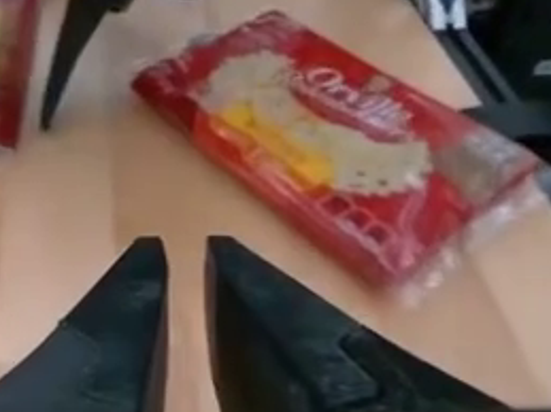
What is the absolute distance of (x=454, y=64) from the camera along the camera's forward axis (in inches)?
15.40

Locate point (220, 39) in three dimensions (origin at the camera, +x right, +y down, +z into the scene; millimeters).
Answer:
(-29, -88, 363)

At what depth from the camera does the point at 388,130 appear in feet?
1.053

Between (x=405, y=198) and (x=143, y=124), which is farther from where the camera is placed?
(x=143, y=124)

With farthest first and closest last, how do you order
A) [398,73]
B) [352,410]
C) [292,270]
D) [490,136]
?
[398,73], [490,136], [292,270], [352,410]

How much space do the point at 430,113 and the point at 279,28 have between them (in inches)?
3.72

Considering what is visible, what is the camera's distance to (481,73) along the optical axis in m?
0.386

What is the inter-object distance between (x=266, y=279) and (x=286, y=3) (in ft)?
1.171

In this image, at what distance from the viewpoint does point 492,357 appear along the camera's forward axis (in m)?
0.265

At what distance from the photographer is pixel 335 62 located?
35.5 cm

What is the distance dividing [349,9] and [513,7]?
172 millimetres

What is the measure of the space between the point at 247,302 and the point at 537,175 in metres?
0.261

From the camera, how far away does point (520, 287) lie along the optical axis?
0.290 meters

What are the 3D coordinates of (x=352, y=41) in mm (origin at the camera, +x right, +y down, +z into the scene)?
(41, -93, 399)

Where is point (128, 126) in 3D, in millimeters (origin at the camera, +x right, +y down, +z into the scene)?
(-71, -39, 329)

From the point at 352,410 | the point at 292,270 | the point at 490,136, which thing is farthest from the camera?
the point at 490,136

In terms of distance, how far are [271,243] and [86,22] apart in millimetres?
128

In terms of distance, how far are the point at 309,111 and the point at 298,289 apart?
244 mm

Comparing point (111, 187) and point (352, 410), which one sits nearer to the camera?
point (352, 410)

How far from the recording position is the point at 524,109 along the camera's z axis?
0.355 meters

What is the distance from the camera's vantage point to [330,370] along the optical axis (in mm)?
68

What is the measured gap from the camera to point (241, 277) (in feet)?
0.298

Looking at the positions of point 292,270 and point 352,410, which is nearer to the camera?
point 352,410
